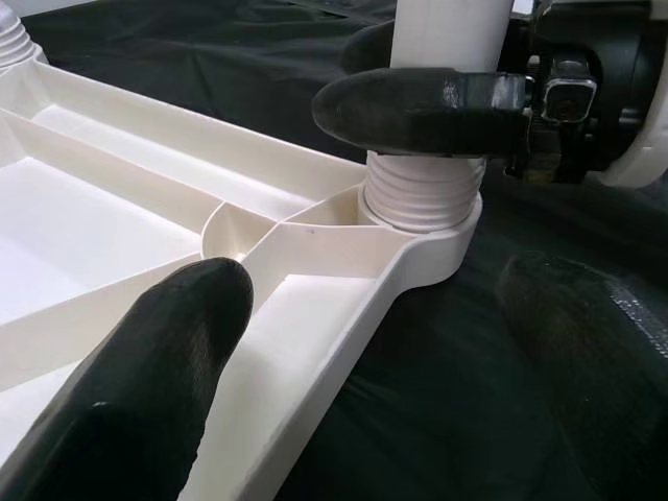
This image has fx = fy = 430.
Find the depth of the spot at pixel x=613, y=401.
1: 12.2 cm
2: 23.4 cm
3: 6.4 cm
3
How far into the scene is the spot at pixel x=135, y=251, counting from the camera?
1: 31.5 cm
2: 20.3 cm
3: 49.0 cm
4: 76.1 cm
2
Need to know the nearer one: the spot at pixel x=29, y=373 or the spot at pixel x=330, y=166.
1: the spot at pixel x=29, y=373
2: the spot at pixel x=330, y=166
1
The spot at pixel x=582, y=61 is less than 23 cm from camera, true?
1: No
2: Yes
2
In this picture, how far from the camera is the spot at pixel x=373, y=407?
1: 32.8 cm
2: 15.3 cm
2
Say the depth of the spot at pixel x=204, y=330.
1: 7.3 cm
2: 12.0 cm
1
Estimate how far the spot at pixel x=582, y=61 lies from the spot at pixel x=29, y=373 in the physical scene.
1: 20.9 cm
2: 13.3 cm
1
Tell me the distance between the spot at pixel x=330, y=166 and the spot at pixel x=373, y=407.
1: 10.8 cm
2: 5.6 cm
1
